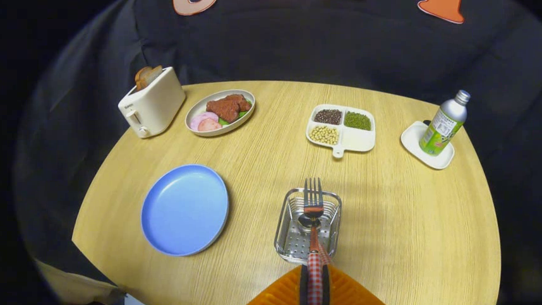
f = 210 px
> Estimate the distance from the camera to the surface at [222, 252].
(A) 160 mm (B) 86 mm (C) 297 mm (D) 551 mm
(C) 297 mm
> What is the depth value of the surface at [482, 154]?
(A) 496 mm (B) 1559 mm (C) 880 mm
(A) 496 mm
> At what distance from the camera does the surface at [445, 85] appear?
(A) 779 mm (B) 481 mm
(B) 481 mm
